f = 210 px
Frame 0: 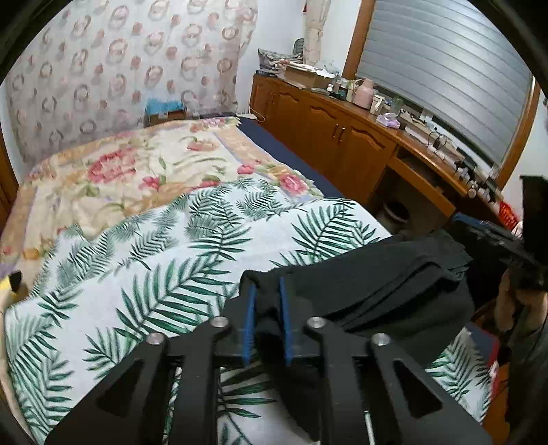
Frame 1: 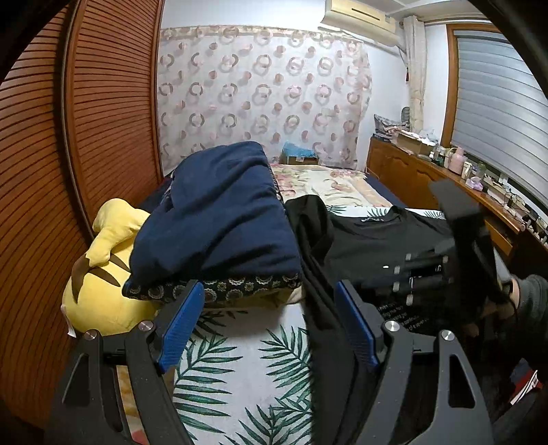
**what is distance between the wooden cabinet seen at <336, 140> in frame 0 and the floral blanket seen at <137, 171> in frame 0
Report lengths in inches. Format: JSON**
{"value_in": 46.1}

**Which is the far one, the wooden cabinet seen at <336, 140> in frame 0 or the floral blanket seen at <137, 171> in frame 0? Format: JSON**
{"value": "wooden cabinet"}

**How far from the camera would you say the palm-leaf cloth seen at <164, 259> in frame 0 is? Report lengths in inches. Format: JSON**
{"value_in": 7.4}

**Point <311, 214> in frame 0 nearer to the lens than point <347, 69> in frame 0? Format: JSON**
{"value": true}

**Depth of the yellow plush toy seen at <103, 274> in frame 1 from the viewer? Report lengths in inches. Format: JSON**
{"value_in": 12.7}

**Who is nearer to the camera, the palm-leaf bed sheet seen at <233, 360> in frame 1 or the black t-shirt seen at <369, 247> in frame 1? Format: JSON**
{"value": "palm-leaf bed sheet"}

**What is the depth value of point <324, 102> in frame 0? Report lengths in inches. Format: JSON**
{"value_in": 47.8}

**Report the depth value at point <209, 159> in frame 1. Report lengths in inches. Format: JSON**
{"value_in": 12.2}

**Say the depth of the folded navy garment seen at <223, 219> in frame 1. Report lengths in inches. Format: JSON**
{"value_in": 7.8}

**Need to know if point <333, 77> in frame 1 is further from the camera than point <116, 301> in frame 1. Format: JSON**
{"value": true}

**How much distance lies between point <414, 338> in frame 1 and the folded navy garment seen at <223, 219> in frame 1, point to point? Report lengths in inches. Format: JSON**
{"value_in": 7.0}

